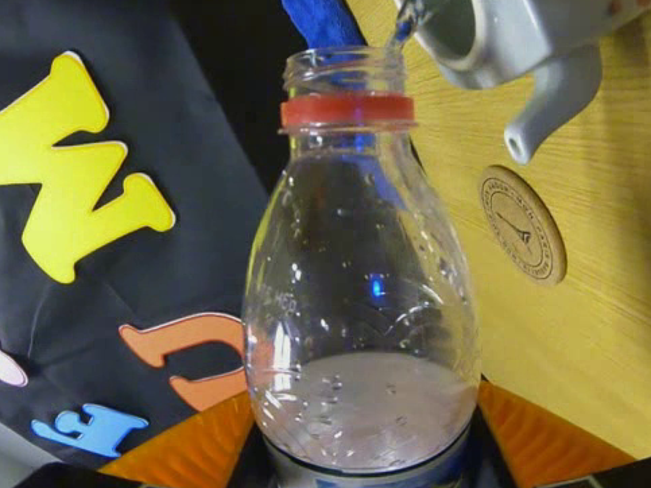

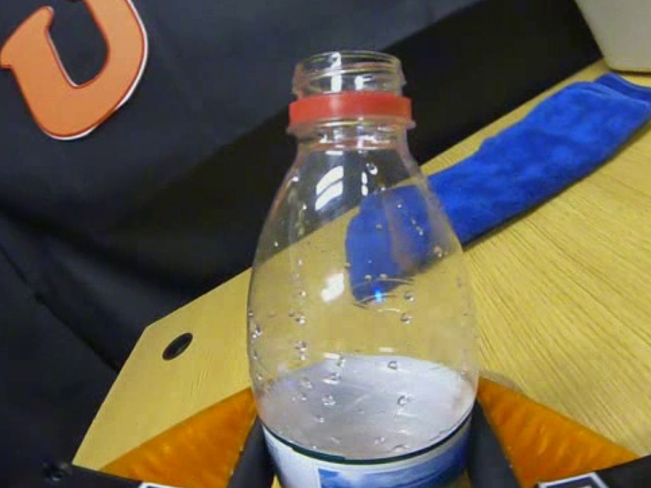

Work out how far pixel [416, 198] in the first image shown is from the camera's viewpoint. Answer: 4 inches
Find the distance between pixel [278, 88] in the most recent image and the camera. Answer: 19 inches
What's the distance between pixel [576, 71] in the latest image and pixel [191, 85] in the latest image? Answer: 20 inches
